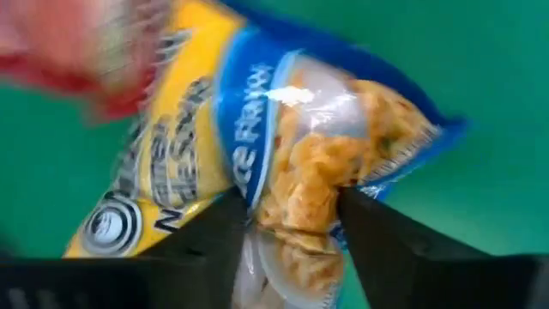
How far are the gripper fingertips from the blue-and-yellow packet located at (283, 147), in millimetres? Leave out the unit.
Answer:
26
